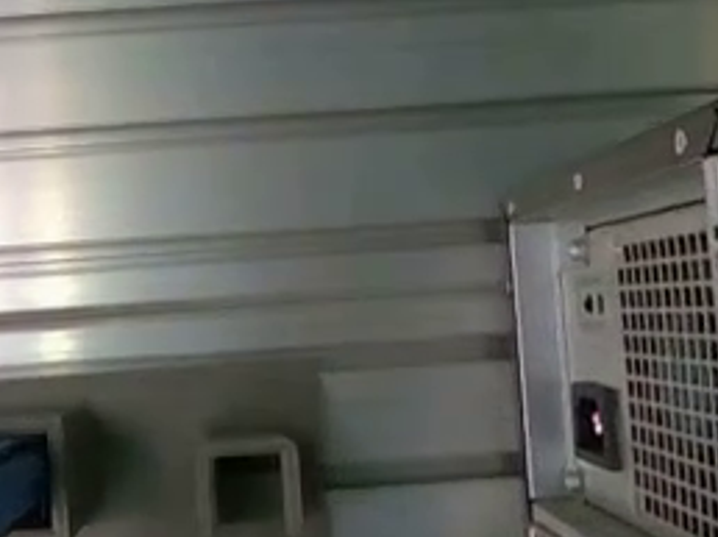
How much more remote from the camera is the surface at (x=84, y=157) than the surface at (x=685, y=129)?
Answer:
14 centimetres
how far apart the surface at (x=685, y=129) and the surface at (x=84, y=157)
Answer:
21 centimetres
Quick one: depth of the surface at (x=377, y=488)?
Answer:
37 centimetres
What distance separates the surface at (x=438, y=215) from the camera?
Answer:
38 centimetres
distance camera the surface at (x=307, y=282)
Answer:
37 centimetres
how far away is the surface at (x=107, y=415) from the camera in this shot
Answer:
36 centimetres
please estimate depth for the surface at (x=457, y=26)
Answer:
38 centimetres
